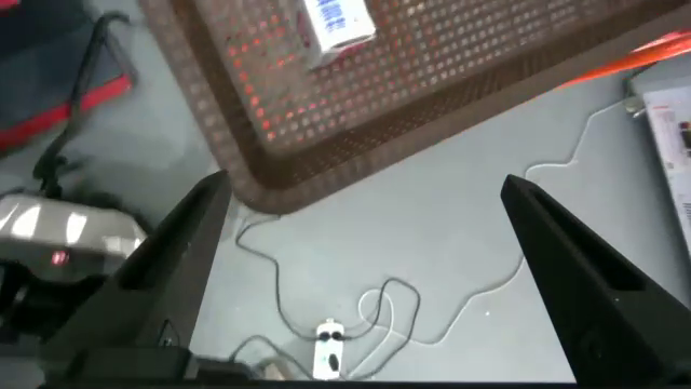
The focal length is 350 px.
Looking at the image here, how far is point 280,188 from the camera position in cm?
27.1

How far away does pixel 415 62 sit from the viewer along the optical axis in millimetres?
377

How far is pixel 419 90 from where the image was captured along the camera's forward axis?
15.09 inches

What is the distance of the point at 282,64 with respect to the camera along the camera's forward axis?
33.1cm

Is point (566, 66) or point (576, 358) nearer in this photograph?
point (576, 358)

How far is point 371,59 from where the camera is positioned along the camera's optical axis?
1.180 feet

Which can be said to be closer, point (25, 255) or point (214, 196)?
point (214, 196)

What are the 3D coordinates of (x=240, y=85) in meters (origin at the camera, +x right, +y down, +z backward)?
(-0.096, -0.099, -0.323)

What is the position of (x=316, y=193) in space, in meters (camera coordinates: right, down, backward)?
(-0.022, 0.000, -0.280)

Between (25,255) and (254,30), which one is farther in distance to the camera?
(25,255)

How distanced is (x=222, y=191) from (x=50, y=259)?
2.440 ft

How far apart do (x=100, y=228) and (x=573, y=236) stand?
0.79 m

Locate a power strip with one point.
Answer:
(329, 346)

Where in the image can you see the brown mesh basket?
[432, 109]

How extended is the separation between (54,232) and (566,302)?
814mm

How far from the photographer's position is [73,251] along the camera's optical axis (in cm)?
66.3

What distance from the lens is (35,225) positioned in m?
0.63

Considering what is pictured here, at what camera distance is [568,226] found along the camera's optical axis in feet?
0.33

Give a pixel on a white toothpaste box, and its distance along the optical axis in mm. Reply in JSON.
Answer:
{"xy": [335, 24], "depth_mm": 277}

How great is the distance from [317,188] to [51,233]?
0.64m
